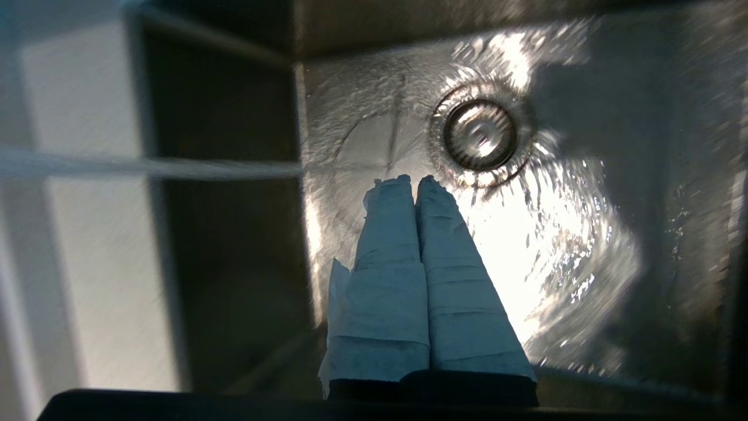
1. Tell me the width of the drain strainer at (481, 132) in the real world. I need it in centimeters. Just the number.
11.6
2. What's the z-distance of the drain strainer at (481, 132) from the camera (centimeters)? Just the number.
43.6
